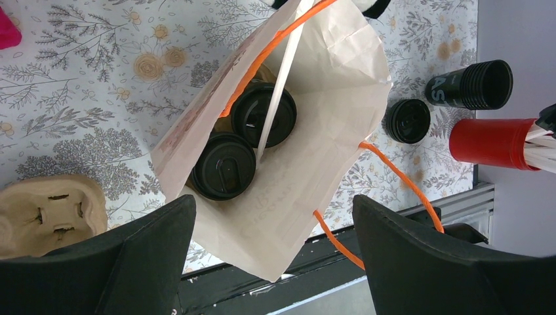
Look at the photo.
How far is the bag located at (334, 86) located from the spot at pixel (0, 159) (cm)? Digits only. 43.6
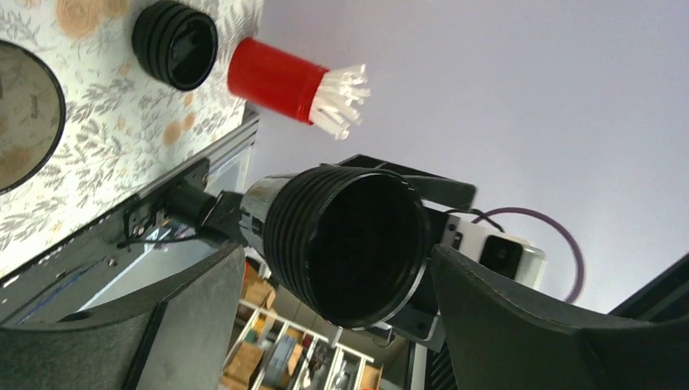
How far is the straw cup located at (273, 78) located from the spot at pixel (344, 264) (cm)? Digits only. 45.5
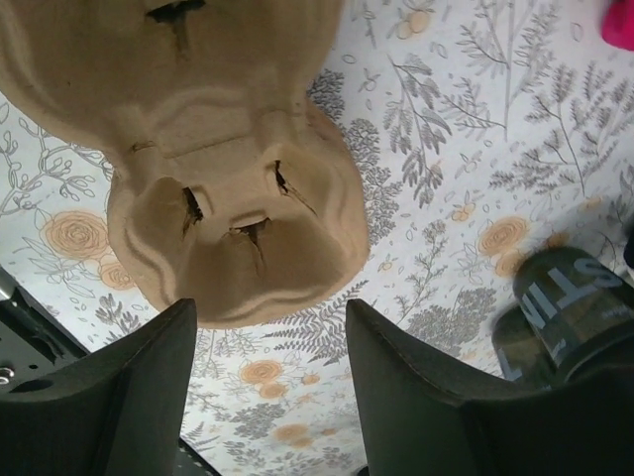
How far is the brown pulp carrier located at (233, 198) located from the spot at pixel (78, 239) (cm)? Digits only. 11.5
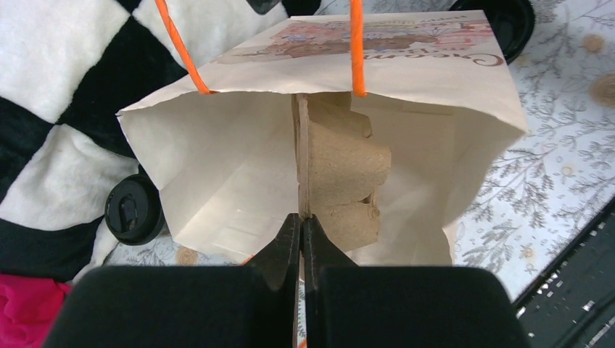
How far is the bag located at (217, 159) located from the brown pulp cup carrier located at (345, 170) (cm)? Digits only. 14.0
